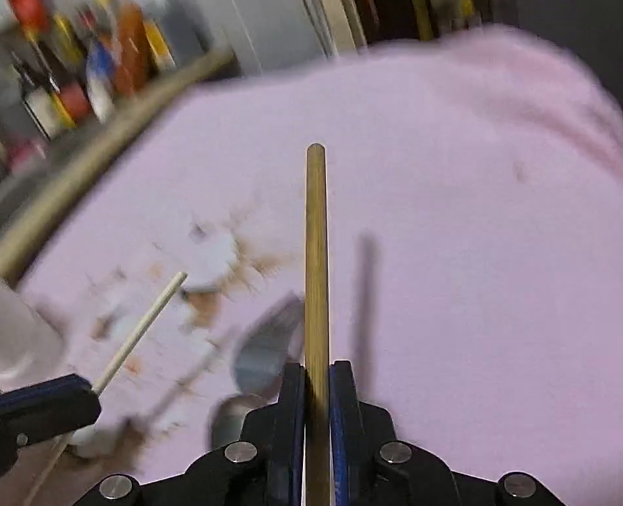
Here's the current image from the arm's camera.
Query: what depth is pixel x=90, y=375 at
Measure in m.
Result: 0.209 meters, roughly.
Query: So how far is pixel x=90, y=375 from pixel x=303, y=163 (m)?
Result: approx 0.207 meters
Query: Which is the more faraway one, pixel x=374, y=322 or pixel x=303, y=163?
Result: Pixel x=303, y=163, it's more distant.
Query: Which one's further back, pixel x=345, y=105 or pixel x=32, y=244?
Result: Pixel x=32, y=244 sits farther back.
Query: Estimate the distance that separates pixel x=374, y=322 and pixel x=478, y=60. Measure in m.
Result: That's roughly 0.254 meters.
